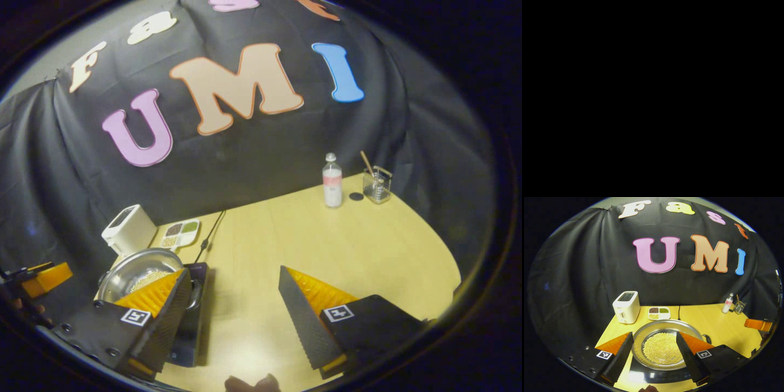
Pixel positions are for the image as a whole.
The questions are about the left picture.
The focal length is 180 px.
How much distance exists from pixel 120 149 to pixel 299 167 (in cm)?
68.5

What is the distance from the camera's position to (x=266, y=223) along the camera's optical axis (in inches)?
22.61

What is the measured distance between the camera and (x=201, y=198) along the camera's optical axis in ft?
2.178

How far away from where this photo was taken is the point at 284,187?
2.264 ft

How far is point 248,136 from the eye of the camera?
0.559 metres

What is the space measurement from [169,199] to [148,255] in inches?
13.63

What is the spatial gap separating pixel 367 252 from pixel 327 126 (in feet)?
1.600

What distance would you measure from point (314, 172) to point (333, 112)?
0.282 metres

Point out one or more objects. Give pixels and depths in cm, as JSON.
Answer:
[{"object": "pot", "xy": [140, 275], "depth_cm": 32.4}, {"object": "bottle", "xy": [331, 179], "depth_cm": 50.9}]

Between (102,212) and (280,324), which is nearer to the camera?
(280,324)

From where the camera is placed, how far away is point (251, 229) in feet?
1.849

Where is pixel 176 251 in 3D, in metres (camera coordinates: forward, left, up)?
(0.519, 0.284, -0.214)

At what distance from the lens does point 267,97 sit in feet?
1.598

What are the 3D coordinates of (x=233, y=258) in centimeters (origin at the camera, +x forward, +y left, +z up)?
(46.2, 7.3, -20.1)

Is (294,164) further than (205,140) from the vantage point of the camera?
Yes

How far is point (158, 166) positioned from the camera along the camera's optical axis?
551 mm

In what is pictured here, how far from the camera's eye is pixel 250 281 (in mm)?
379
